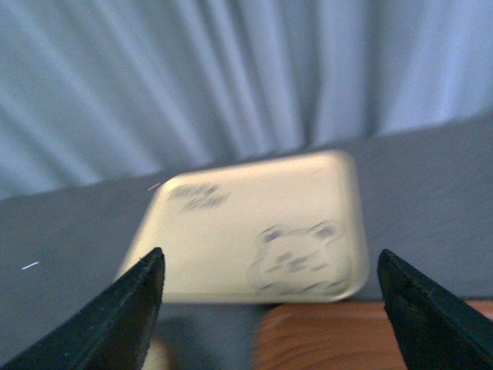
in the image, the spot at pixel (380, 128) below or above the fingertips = above
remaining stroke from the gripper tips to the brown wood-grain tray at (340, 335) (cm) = 9.9
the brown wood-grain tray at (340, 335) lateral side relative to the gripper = right
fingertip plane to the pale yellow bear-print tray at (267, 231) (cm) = 23.6
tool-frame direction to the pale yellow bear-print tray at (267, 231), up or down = down
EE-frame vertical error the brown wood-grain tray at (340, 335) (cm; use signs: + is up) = -18.7
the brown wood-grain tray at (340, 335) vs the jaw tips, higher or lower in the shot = lower
